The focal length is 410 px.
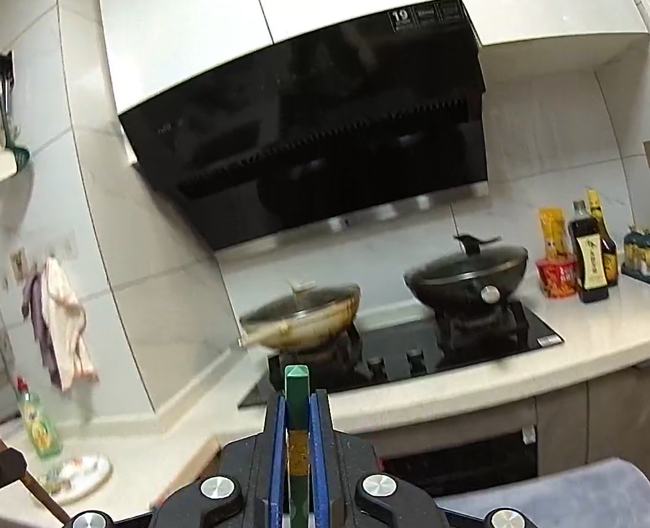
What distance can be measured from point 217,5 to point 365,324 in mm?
1035

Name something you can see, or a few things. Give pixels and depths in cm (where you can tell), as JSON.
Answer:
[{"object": "green chopstick", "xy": [298, 523]}, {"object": "blue-grey cloth", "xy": [597, 523], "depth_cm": 34.8}]

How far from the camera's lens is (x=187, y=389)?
1.00m

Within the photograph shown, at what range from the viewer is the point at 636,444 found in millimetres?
671

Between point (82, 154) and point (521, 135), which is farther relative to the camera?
point (521, 135)

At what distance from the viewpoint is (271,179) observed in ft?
3.84

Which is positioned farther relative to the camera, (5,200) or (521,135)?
(521,135)

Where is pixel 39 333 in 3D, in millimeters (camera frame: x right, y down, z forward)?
(-682, 152, 811)

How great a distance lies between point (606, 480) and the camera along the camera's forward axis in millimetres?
412

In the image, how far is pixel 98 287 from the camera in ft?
2.74

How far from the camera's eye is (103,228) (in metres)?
0.85

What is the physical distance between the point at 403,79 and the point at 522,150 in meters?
0.54

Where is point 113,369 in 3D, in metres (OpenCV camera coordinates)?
(-0.495, 0.241, 0.859)

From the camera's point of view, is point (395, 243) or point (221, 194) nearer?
point (221, 194)

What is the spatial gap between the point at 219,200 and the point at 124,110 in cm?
39.5

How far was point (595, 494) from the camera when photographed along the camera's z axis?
398mm

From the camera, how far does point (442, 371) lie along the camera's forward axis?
0.83m

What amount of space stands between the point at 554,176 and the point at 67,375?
1490 mm
